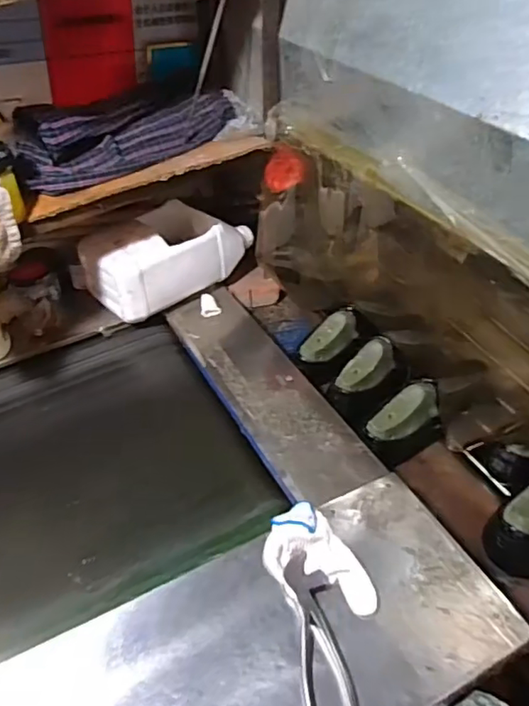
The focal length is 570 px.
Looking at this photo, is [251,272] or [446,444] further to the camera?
[251,272]

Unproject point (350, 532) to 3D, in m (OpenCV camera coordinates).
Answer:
(0.097, 0.209, 0.704)

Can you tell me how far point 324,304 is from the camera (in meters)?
1.081

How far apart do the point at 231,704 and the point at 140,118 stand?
80.1 centimetres

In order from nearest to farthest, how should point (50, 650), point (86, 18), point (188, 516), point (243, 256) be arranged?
point (50, 650), point (188, 516), point (86, 18), point (243, 256)

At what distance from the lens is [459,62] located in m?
0.578

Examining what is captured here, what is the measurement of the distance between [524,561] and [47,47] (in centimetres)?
99.4

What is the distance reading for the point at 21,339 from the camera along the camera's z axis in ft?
3.142

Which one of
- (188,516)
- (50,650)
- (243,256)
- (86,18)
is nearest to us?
(50,650)

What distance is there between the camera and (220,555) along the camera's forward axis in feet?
2.263

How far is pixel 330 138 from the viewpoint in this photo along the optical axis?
793 millimetres

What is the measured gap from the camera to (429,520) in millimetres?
706

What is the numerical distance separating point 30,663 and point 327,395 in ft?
1.691

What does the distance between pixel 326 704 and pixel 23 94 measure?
3.090 feet

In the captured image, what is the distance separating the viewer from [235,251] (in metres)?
1.043

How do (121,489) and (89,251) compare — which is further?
(89,251)

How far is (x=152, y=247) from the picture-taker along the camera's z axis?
93.2 cm

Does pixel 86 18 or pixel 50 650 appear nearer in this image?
pixel 50 650

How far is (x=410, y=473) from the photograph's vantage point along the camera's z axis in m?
0.859

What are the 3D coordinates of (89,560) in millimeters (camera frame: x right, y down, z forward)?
(-218, 252, 701)

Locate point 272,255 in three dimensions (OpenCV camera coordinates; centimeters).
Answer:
(1.0, -18.0, 103.1)

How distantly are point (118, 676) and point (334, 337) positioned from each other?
21.82 inches

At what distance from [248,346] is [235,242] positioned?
209 millimetres
